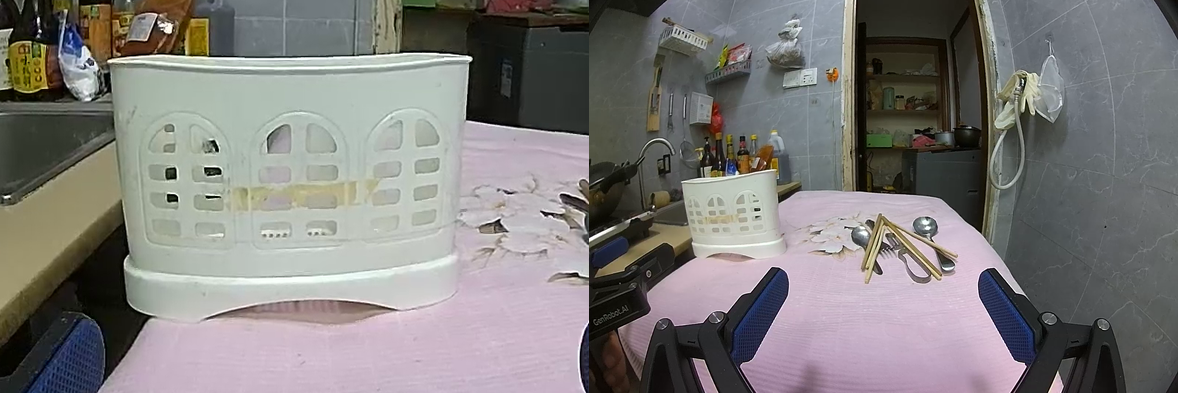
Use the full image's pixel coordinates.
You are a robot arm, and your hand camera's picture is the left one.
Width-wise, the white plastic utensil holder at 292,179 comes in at 116 mm.
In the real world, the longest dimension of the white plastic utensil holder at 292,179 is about 174 mm.
